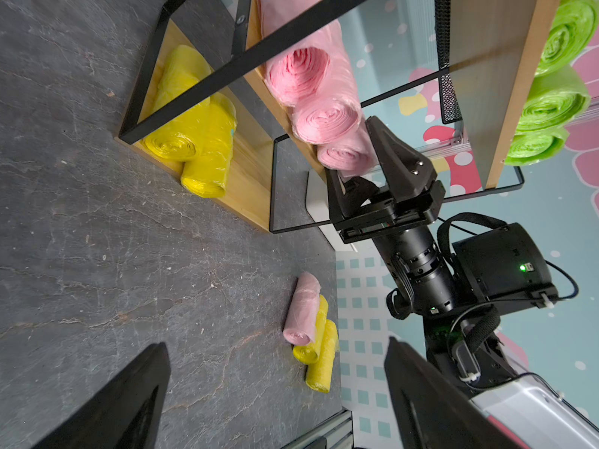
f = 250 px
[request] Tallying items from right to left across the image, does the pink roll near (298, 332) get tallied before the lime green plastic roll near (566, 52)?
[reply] no
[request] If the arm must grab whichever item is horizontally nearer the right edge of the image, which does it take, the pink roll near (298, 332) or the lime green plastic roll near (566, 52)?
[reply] the lime green plastic roll
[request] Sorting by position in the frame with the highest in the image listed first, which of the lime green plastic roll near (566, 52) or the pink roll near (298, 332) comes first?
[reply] the lime green plastic roll
